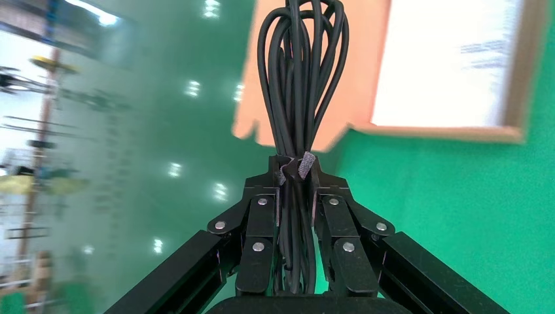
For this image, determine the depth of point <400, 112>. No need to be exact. roughly 38 centimetres
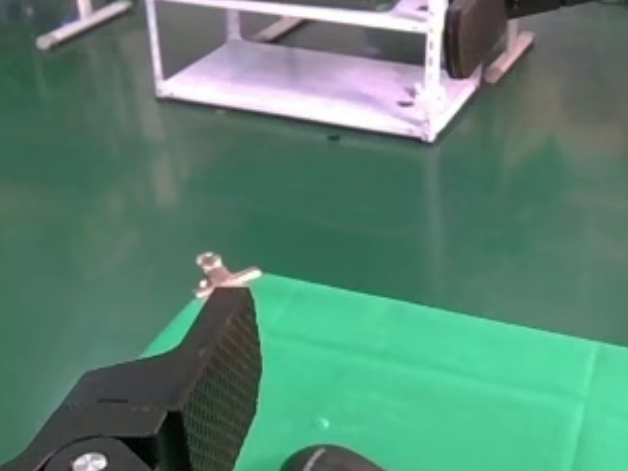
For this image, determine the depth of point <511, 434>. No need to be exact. roughly 77 centimetres
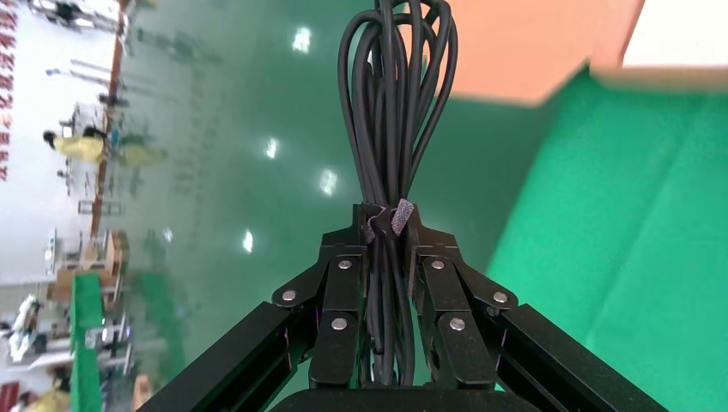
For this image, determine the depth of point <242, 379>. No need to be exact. roughly 9 centimetres
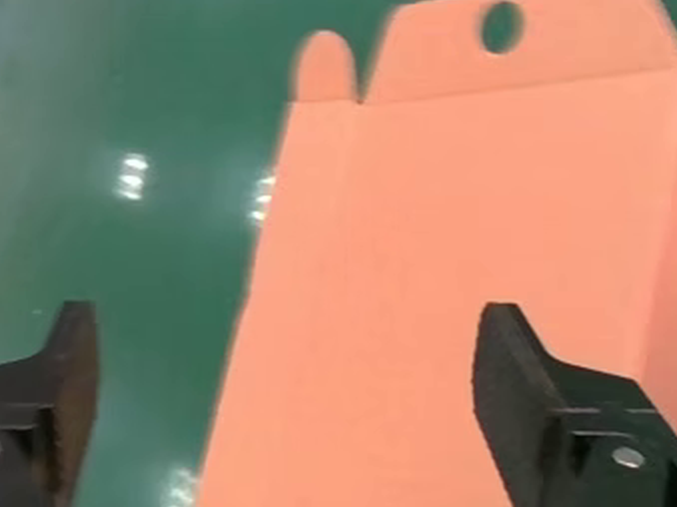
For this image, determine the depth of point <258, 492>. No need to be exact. roughly 44 centimetres
